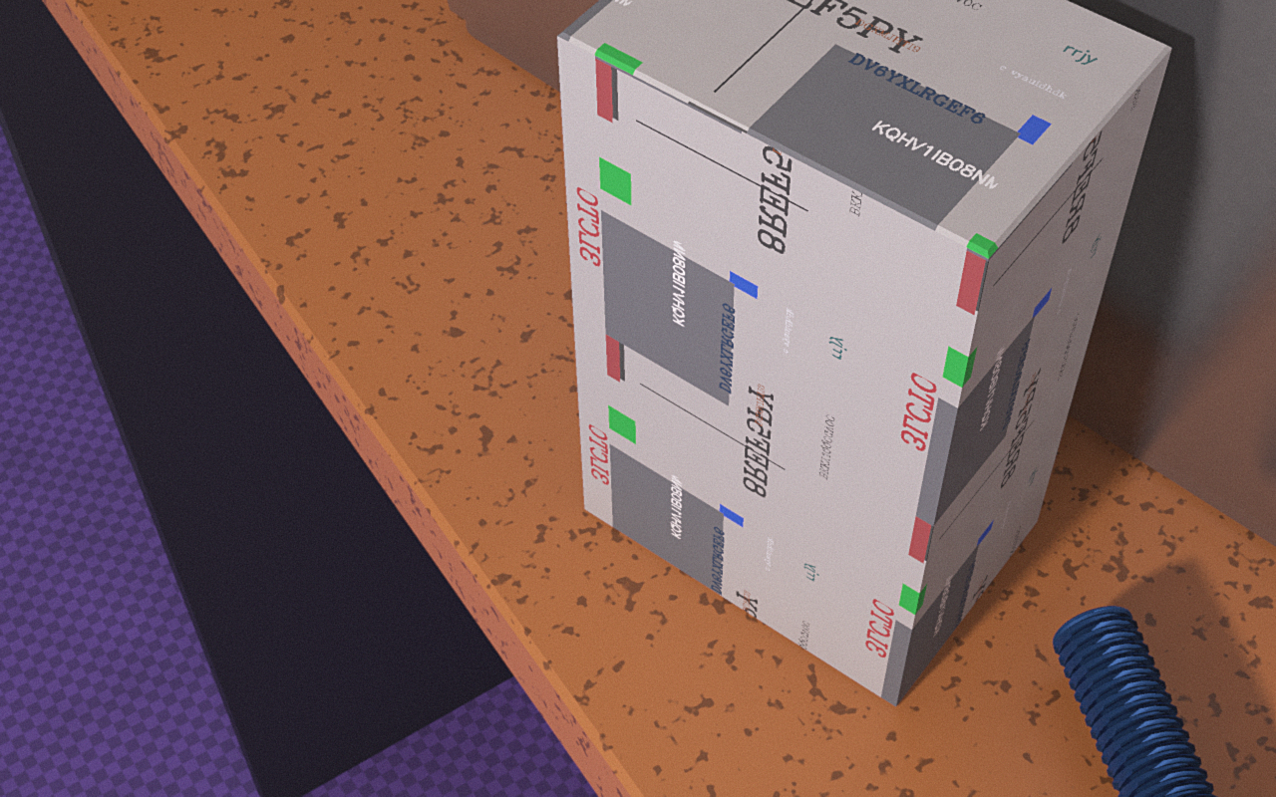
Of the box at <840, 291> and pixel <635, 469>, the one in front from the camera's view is the box at <840, 291>.
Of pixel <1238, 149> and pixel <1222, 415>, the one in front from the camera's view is pixel <1238, 149>.
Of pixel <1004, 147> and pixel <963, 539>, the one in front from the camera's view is pixel <1004, 147>.
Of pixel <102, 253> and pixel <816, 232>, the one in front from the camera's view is pixel <816, 232>.
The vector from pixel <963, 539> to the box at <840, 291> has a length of 8.6 centimetres.
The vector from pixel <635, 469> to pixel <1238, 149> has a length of 15.4 centimetres.
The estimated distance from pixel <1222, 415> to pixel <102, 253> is 60.2 centimetres.
